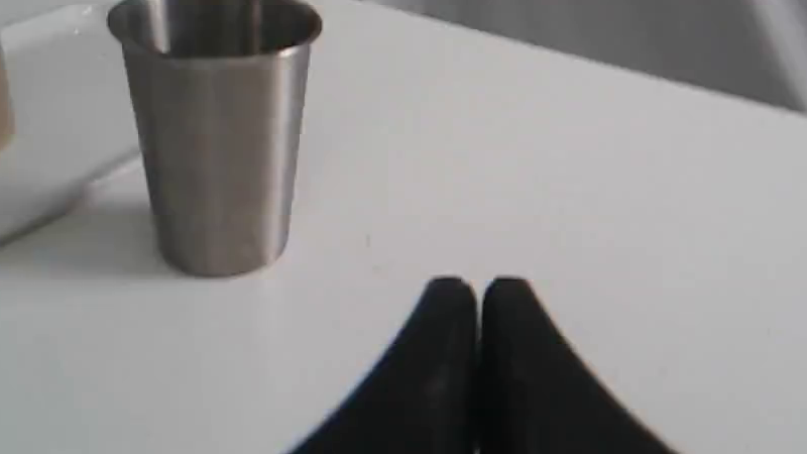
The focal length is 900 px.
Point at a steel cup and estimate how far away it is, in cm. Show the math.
Pixel: (215, 134)
Edges: (140, 144), (304, 107)
Size in pixels = √((304 − 140)² + (144 − 107)²) = 168 px
Actual size ≈ 7.1 cm
Distance from the camera = focal length × actual size ÷ size in pixels = 900 × 7.1 ÷ 168 = 38.0 cm
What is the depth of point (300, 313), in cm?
41.4
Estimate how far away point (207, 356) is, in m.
0.381
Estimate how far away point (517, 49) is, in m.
0.731
